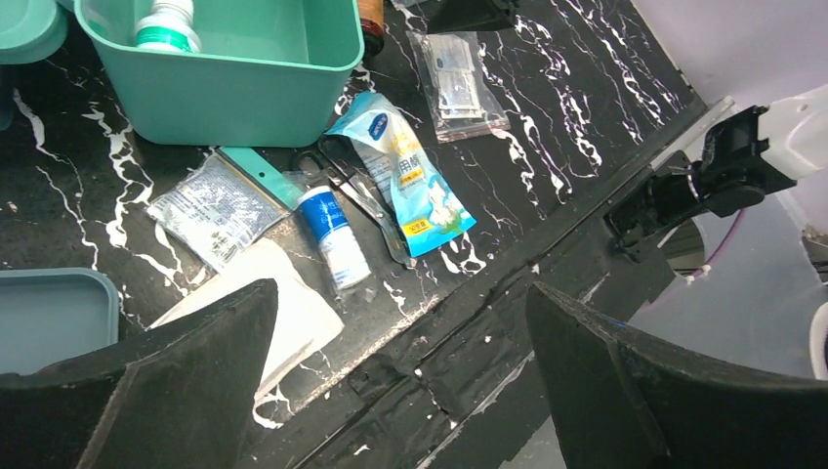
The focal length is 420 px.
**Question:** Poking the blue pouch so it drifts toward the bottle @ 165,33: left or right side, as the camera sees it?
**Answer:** Right

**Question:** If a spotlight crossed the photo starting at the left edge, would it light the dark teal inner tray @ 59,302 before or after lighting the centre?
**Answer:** Before

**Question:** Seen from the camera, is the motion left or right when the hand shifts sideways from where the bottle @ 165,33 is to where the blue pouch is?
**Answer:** Right

